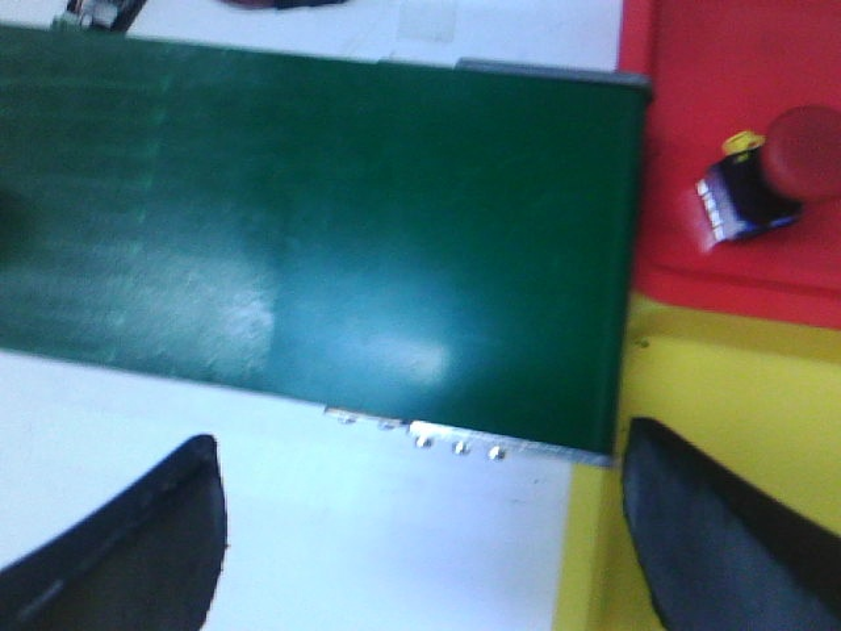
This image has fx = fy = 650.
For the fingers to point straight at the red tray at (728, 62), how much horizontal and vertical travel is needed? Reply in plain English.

15.0 cm to the right and 6.8 cm up, then it's aligned.

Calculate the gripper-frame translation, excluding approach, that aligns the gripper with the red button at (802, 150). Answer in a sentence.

Move the gripper 13.8 cm to the right and 3.8 cm up.

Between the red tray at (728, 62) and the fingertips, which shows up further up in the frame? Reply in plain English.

The red tray at (728, 62) is further up in the frame.

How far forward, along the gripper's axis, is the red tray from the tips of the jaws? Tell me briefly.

The red tray is 24.9 cm ahead.

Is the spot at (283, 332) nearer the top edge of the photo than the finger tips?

Yes.

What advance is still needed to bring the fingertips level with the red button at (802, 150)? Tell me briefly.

I'd say 14.7 cm.

